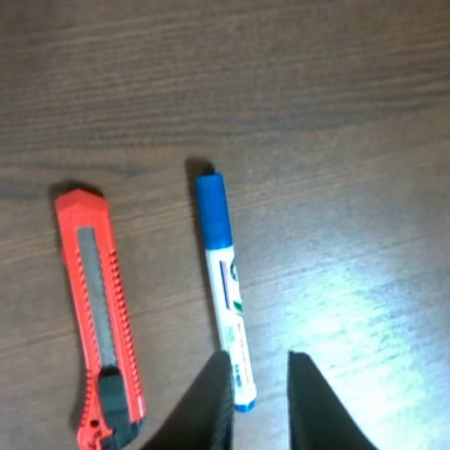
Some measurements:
Lining up the fingers on the red cutter at (115, 397) means moving them 7.9 centimeters left and 10.6 centimeters down.
Taken left-right from the claw, the blue marker at (212, 210) is located 2.6 centimeters left.
The forward distance from the fingertips along the approach axis to the blue marker at (212, 210) is 12.2 centimeters.
Along where the gripper points, the separation between its tips and the red cutter at (115, 397) is 8.8 centimeters.
